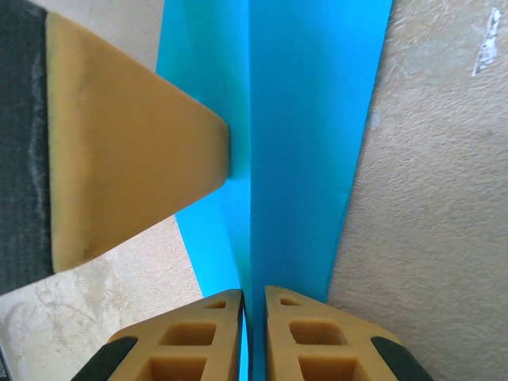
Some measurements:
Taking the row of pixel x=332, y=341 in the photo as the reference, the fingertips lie above it.
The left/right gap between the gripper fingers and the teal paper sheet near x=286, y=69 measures 0.8 cm right.
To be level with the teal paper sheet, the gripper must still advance 2.0 cm.
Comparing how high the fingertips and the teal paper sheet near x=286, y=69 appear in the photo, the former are lower.
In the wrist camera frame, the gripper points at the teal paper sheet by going up.
